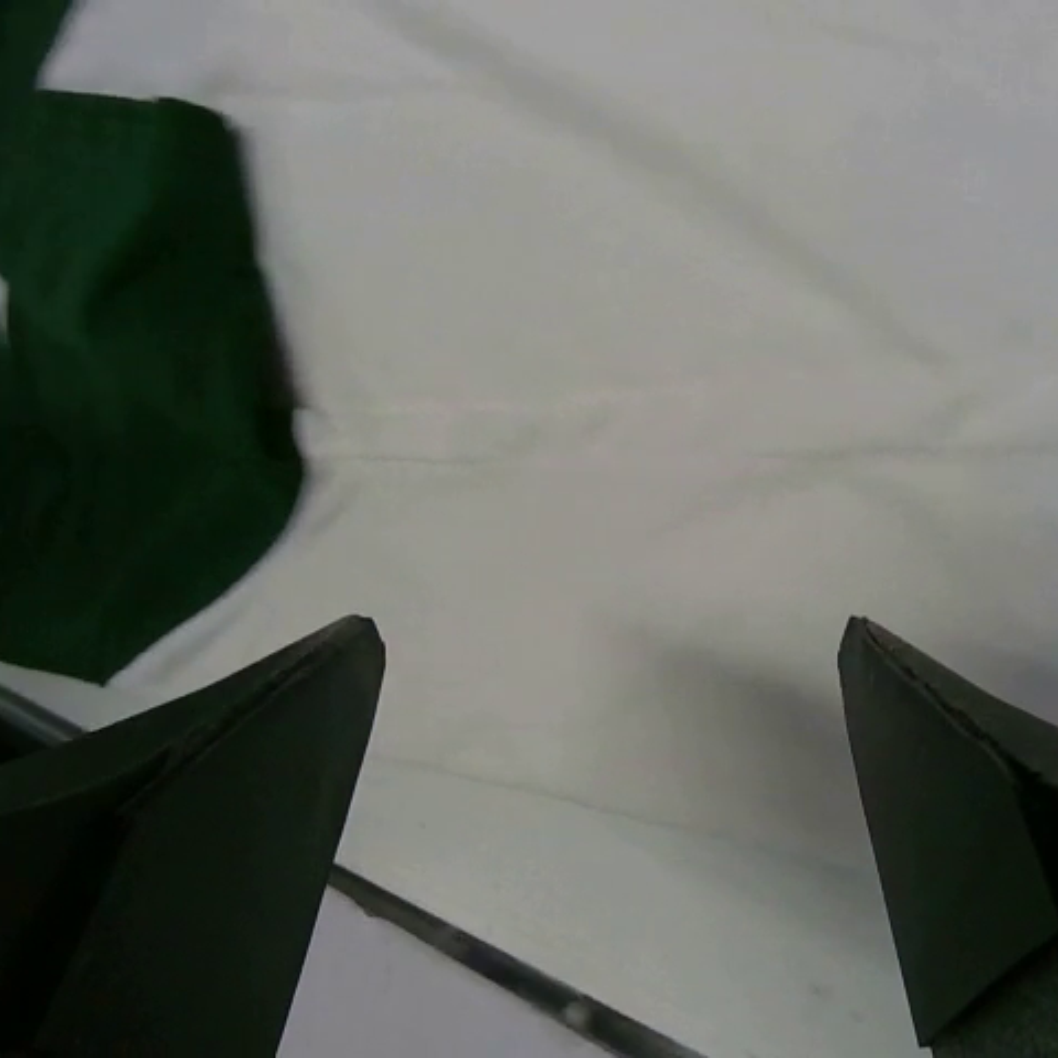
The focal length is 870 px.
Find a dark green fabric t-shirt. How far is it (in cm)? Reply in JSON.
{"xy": [139, 452], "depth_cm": 36.4}
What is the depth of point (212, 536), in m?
0.351
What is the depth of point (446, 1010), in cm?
33.8
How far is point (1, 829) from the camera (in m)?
0.061
